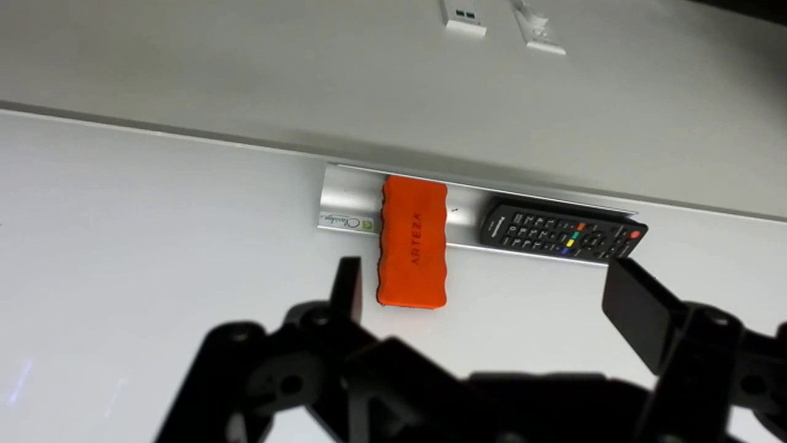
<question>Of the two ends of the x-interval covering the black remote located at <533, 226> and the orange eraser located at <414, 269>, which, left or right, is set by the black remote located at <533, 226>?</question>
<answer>right</answer>
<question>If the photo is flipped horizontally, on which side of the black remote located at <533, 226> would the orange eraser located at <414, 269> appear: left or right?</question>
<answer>right</answer>
